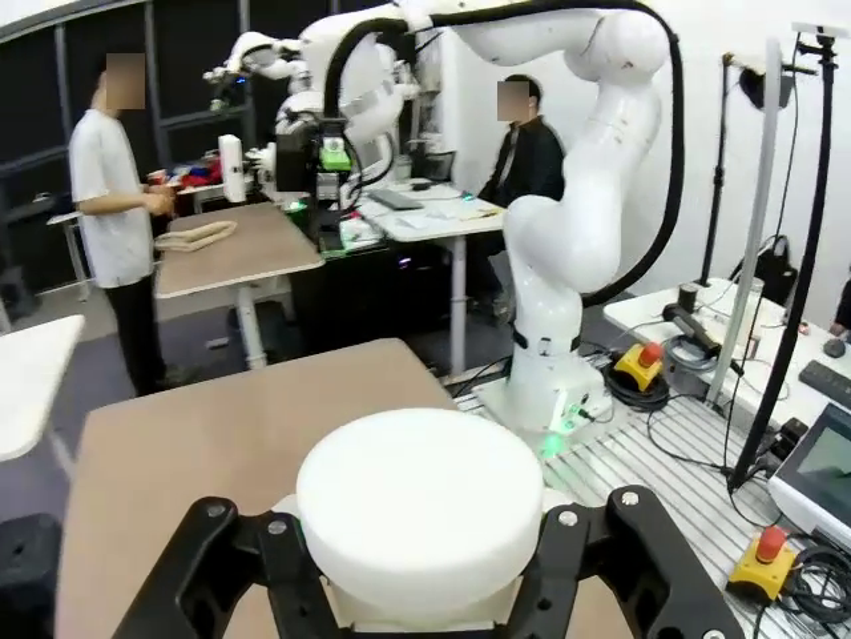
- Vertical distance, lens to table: 441 mm.
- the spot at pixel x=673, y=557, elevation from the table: 353 mm.
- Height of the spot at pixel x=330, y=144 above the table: 393 mm.
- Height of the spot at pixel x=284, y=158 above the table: 376 mm.
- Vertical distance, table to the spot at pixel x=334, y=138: 399 mm.
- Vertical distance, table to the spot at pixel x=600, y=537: 346 mm.
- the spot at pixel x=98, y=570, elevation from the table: 0 mm.
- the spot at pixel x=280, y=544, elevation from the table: 350 mm.
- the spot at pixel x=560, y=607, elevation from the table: 352 mm.
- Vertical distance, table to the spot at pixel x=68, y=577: 0 mm.
